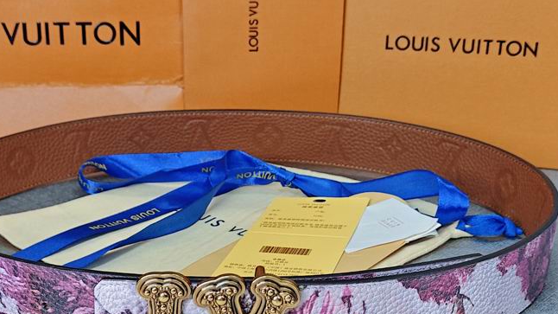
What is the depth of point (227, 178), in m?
0.490
